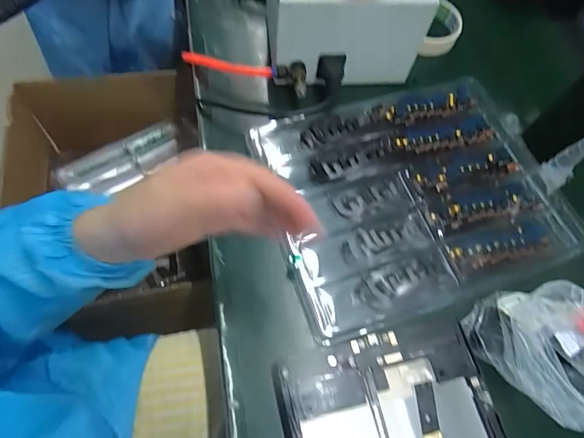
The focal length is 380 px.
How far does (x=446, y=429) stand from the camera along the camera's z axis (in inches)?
11.05

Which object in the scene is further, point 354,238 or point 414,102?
point 414,102

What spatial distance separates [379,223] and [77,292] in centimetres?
25.6

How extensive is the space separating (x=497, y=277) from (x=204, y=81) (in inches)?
14.86

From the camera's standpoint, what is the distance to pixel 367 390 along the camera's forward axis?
0.286 metres

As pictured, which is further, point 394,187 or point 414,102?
point 414,102

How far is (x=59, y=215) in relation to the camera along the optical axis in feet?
0.839

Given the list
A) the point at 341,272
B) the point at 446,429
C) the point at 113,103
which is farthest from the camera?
the point at 113,103

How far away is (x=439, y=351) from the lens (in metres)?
0.302

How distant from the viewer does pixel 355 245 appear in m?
0.356

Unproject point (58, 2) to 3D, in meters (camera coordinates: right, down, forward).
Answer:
(-0.407, -0.378, 0.669)

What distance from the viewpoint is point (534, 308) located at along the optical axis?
0.311 meters

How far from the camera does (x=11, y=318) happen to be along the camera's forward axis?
11.49 inches

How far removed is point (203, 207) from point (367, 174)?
0.208m

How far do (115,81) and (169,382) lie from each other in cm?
51.5

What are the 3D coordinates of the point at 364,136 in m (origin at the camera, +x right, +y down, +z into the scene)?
(0.075, -0.085, 0.397)

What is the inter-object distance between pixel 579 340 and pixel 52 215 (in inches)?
16.63

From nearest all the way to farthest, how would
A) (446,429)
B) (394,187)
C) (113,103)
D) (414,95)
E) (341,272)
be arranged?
(446,429) → (341,272) → (394,187) → (414,95) → (113,103)

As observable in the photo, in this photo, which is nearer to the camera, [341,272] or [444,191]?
[341,272]

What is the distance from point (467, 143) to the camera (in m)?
0.407

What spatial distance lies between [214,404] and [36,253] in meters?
0.241

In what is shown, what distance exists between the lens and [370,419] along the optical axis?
10.99 inches

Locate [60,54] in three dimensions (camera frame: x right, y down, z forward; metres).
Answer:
(-0.457, -0.325, 0.758)
